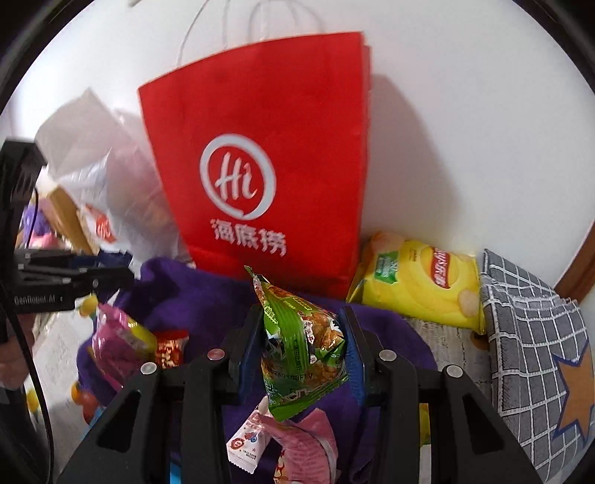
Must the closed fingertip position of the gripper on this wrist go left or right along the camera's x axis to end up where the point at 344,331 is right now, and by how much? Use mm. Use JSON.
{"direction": "right", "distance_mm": 18}

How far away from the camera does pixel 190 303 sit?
27.1 cm

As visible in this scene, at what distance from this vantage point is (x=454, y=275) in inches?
9.46

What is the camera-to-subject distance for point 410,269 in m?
0.245

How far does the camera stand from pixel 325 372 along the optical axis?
0.100 meters

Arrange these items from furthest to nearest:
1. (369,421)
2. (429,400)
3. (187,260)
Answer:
(187,260) > (369,421) > (429,400)

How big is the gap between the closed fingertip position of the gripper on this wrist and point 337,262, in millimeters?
94

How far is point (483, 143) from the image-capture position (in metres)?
0.182

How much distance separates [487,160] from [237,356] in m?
0.313

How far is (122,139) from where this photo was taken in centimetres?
21.4

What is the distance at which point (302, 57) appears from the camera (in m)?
0.106

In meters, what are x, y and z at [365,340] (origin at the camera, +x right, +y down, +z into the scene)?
(0.026, 0.035, 0.086)

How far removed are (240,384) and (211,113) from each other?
192mm

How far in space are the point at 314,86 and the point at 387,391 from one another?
0.164 metres

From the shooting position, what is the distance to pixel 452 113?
0.177 meters

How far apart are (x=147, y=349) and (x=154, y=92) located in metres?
0.253

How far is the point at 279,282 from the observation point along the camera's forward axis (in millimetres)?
260

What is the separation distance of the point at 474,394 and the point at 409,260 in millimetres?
220

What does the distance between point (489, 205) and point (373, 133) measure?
0.186 meters

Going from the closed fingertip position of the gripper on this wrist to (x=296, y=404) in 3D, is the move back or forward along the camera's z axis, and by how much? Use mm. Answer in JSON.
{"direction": "back", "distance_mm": 25}

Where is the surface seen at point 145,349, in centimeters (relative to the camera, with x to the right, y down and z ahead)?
(-15.6, 9.5, 17.4)

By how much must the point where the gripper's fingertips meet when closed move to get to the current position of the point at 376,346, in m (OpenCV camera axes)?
(0.028, 0.000, -0.047)

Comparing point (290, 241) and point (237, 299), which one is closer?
point (290, 241)

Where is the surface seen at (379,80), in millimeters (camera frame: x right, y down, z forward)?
(82, -184, 183)

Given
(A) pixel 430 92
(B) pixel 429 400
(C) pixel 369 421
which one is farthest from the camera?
(A) pixel 430 92

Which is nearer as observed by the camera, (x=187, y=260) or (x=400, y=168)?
(x=400, y=168)

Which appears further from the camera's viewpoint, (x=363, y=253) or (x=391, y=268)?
(x=363, y=253)
